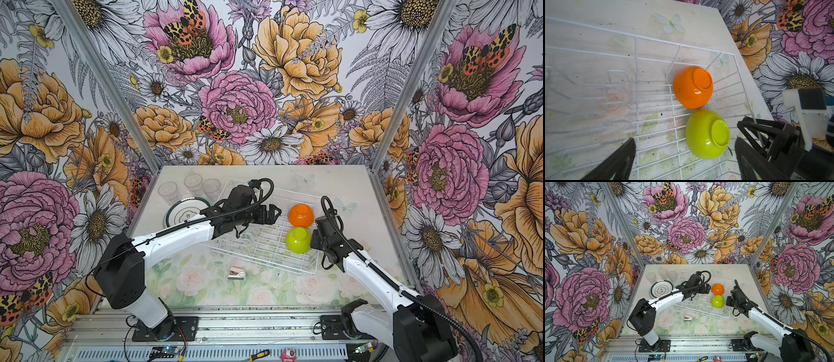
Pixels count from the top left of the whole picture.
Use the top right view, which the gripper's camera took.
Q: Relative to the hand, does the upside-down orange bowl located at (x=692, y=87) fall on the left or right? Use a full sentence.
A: Measured against the claw, the upside-down orange bowl located at (x=692, y=87) lies right.
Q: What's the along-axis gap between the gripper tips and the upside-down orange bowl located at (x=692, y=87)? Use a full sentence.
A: Projected onto the approach axis, the distance from the fingertips to the upside-down orange bowl located at (x=692, y=87) comes to 14.8 centimetres.
